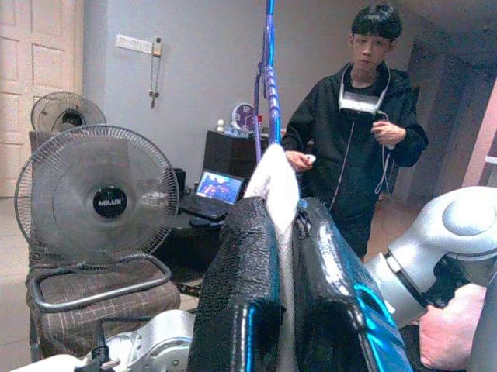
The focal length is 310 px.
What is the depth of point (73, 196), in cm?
92.8
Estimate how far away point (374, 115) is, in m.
1.184
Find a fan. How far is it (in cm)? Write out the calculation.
Location: (97, 198)
Edges: (96, 125), (96, 268)
Apparent span = 268 - 125 = 143 px
Real span ≈ 46.4 cm
Distance from the camera = focal length · real span / apparent span = 310 · 46.4 / 143 = 100.6 cm
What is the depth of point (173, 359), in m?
0.282
